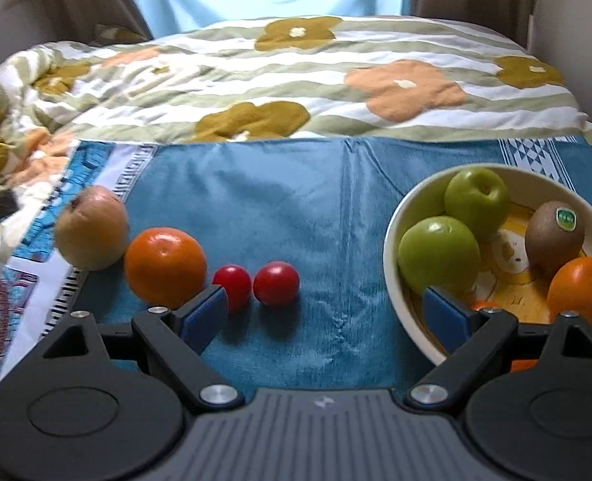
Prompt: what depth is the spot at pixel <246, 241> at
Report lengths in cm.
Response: 29.9 cm

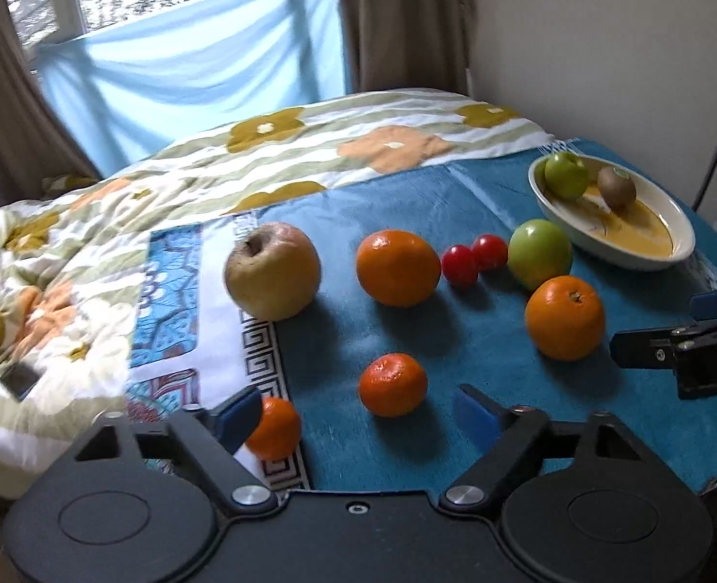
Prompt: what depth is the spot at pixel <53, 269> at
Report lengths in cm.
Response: 71.4 cm

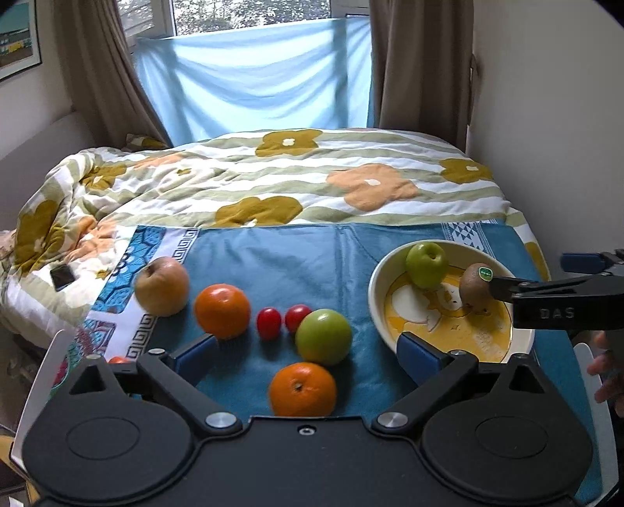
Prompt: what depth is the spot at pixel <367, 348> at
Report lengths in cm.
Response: 29.0 cm

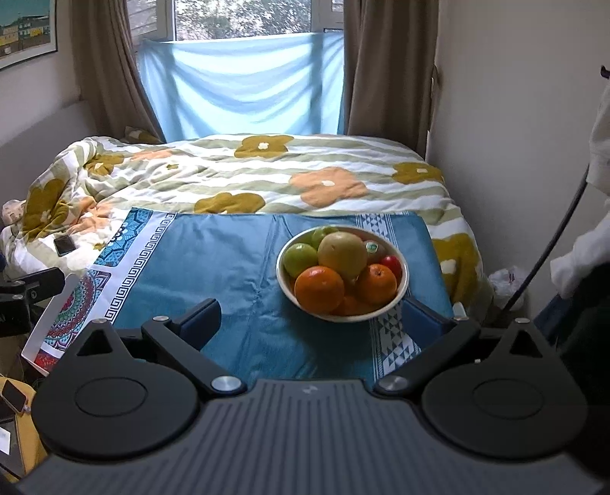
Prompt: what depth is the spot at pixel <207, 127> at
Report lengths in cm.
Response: 169.8 cm

